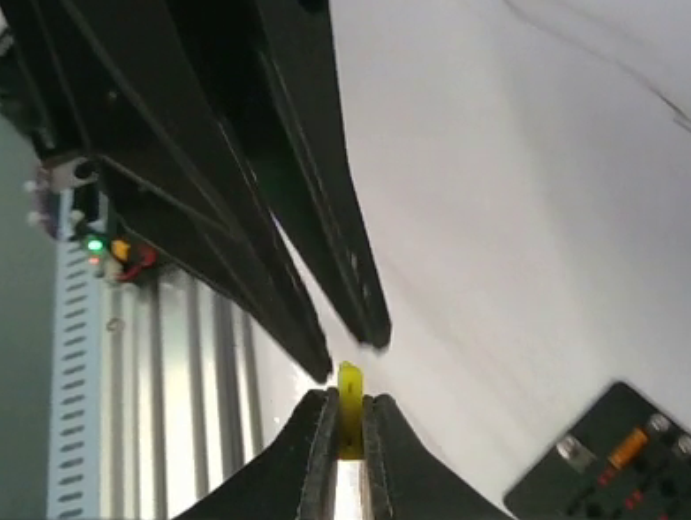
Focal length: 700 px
When you look at this picture and think about how far things are from the camera, which would you say is nearer, point (601, 361) or point (638, 36)?
point (601, 361)
For this image, determine the depth of point (101, 220).
21 inches
What's the camera's distance to point (241, 476)?
4 inches
Guess how far point (463, 186) is from the lens.
17 inches
What's the depth to point (589, 301)?
14 inches
Would you say point (674, 195) lies more than 11 inches from where the camera is? Reply YES or NO.
YES
